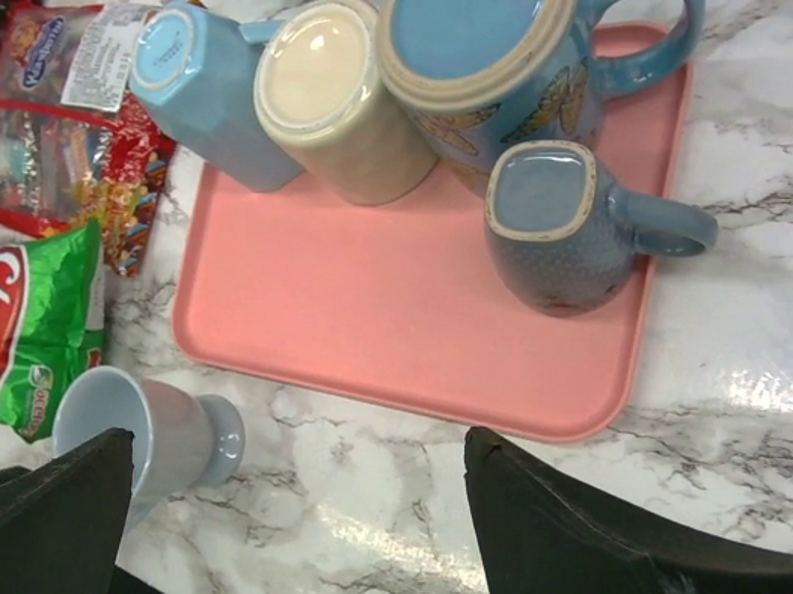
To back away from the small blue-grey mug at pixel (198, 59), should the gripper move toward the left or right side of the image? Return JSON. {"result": "right"}
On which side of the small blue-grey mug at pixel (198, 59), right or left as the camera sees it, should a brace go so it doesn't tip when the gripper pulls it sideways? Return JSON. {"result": "right"}
